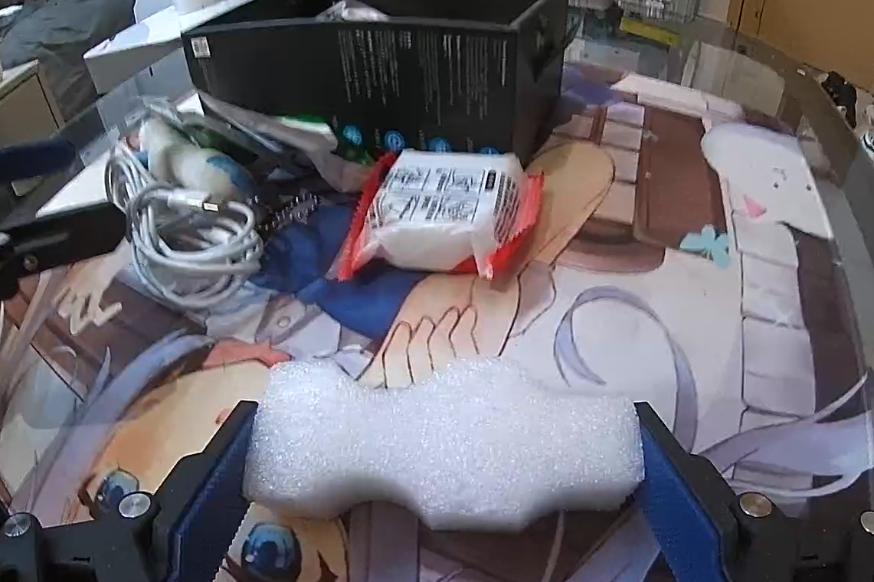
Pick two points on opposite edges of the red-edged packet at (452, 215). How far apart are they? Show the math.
Physical size ≈ 6.2 cm
Opposite edges: (362, 213), (537, 217)
Apparent size = √((537 − 362)² + (217 − 213)²) = 175 px
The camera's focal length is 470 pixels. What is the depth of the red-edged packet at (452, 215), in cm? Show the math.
Depth = focal length × physical size / apparent size = 470 × 6.2 / 175 = 16.7 cm
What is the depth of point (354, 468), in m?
0.10
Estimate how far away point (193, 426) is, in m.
0.13
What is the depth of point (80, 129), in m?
0.31
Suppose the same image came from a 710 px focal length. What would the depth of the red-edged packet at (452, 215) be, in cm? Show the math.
Depth = focal length × physical size / apparent size = 710 × 6.2 / 175 = 25.2 cm
